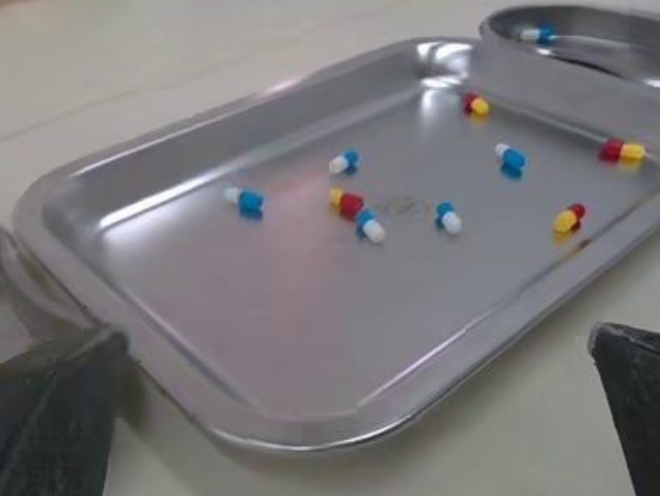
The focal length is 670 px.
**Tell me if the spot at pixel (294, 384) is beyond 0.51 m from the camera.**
nope

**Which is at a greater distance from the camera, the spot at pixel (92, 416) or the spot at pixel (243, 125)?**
the spot at pixel (243, 125)

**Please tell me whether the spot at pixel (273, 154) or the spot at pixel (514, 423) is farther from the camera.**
the spot at pixel (273, 154)

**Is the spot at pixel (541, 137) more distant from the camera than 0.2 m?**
yep

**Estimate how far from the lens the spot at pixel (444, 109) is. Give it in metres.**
0.404 m

